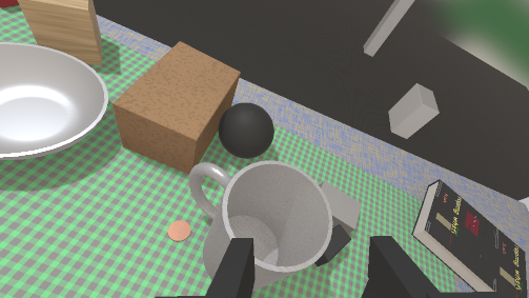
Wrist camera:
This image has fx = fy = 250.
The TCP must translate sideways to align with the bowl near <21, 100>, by 0.266 m left.
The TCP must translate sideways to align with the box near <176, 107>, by 0.114 m left.
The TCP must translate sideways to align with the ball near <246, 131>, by 0.054 m left.
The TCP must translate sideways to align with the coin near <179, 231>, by 0.114 m left.
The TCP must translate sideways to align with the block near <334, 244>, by 0.038 m right.
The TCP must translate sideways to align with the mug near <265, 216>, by 0.035 m left.
